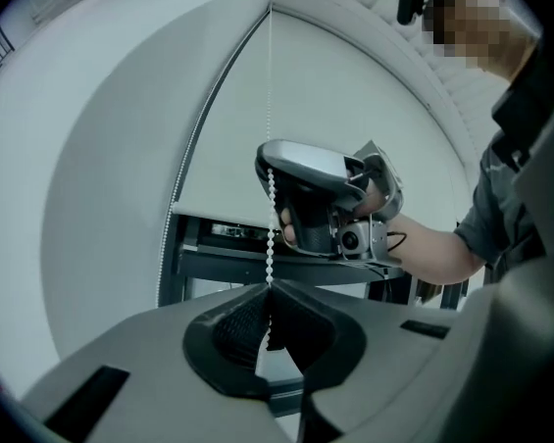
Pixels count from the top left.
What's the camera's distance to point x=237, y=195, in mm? 255 mm
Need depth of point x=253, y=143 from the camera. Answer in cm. 27.8 cm
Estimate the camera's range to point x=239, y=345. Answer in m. 0.068 m
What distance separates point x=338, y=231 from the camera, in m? 0.160 m
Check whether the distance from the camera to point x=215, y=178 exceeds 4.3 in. Yes
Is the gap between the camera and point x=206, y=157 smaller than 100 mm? No
